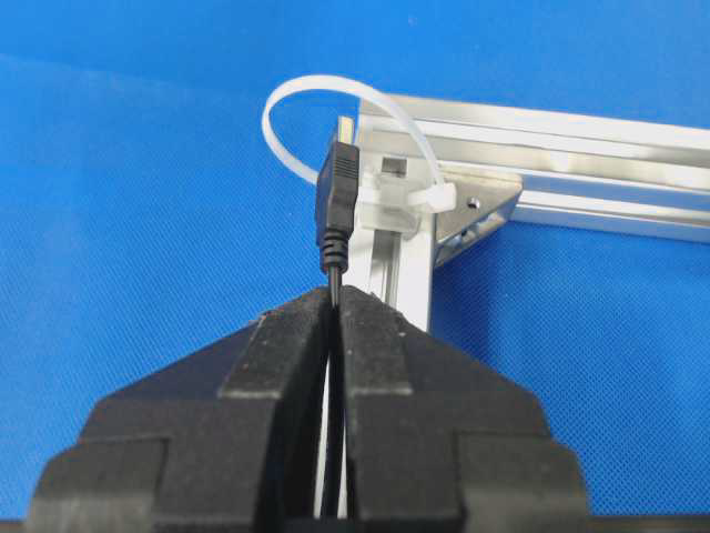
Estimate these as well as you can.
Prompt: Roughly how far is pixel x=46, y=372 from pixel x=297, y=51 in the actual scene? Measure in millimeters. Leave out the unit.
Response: 157

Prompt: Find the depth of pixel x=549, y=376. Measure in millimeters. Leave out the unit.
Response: 223

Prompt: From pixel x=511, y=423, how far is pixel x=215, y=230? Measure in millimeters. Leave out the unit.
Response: 185

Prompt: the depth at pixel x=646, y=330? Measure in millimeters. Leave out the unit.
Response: 232

